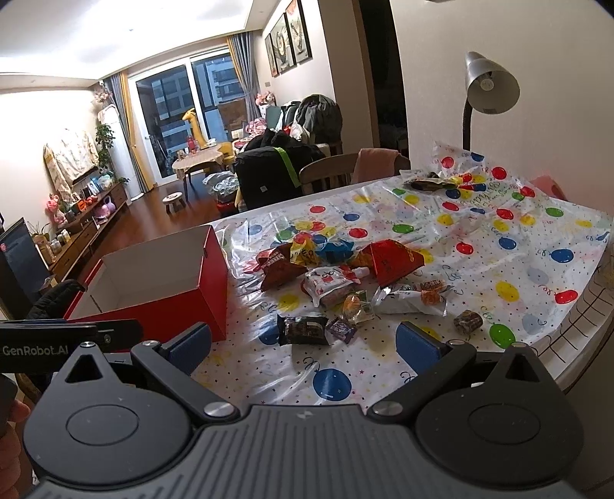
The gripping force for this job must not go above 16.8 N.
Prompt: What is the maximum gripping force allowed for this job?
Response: 16.8 N

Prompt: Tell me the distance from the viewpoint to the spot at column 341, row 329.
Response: 39.6 cm.

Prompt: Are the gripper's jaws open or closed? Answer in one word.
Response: Open

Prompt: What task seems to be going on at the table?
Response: Sorting wrapped snacks into a box

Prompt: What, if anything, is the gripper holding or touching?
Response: The gripper is not holding anything.

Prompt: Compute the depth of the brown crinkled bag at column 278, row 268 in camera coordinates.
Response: 50.2 cm.

